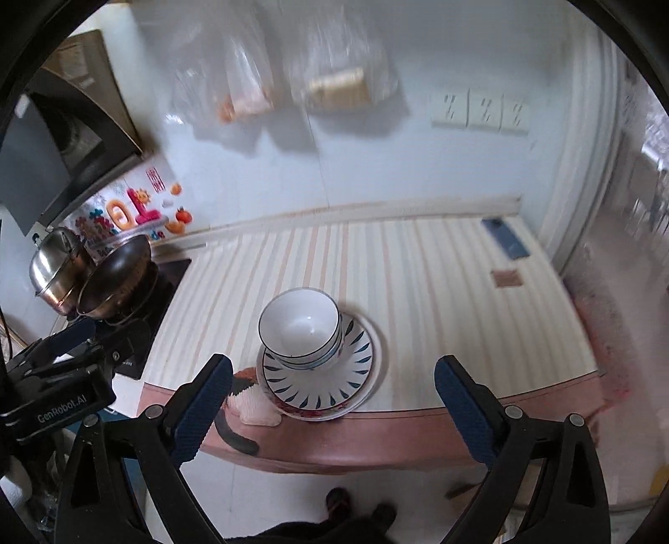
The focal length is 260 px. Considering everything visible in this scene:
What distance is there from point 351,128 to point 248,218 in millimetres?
375

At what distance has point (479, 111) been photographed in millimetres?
412

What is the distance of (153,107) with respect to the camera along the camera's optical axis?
1.301 ft

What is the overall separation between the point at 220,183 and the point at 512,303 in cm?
74.1

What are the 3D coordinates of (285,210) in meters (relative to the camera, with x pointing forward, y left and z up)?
(0.664, 0.131, 0.196)

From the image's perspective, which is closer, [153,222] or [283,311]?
[283,311]

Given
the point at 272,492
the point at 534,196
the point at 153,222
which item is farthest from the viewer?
the point at 272,492

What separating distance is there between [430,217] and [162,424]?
0.692 metres

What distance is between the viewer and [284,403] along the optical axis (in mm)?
352

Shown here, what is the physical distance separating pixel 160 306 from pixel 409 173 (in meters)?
0.740

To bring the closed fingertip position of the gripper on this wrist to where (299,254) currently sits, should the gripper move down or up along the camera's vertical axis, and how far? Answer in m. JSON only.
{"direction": "up", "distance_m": 0.109}

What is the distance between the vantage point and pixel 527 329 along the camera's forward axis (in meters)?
0.390

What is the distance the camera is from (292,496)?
0.824 metres

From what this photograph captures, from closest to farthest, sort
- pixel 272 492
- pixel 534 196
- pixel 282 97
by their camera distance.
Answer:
pixel 282 97 < pixel 534 196 < pixel 272 492

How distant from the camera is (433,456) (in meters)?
0.297

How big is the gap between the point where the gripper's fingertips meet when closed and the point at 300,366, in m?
0.225

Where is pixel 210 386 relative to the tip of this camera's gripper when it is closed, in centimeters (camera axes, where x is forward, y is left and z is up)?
(-4.0, 5.1, -0.5)

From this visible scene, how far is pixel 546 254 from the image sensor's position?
0.533 metres

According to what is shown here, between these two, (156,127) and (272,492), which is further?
(272,492)

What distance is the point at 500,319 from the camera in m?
0.418

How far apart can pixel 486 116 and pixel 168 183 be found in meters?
0.832

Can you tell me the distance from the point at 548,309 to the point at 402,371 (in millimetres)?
350

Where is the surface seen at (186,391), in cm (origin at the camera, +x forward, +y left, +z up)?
(8.0, 5.6, -4.1)

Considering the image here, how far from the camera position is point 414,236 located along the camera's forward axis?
602 millimetres

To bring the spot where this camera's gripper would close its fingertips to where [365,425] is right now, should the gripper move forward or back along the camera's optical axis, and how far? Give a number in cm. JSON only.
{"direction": "forward", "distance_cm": 22.0}

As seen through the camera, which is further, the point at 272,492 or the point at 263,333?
the point at 272,492

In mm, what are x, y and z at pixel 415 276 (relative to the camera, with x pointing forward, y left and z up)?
(520, -169, 15)
